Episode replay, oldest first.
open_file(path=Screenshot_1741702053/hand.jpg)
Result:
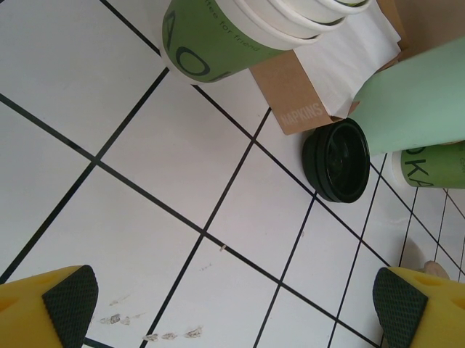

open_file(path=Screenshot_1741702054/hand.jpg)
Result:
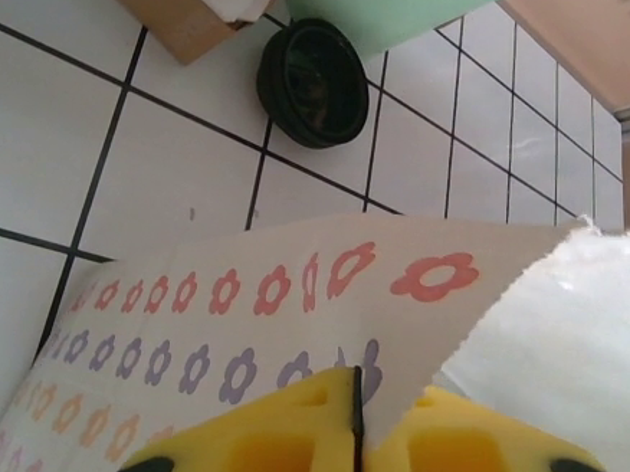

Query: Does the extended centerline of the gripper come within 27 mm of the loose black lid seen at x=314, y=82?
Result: no
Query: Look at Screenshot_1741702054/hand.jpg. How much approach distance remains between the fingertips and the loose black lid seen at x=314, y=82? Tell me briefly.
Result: I'd say 336 mm.
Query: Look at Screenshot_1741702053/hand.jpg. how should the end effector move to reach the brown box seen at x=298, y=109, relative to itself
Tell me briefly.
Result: I'd say 60 mm right, 9 mm up and 199 mm forward.
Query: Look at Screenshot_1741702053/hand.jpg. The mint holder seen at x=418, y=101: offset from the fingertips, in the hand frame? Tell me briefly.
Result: The move is 187 mm right, 11 mm up and 224 mm forward.
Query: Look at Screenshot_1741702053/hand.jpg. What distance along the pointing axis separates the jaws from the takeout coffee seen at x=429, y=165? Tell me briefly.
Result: Estimated 269 mm.
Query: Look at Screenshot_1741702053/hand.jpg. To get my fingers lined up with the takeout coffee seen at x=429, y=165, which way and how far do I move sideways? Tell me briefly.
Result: It's 253 mm right.
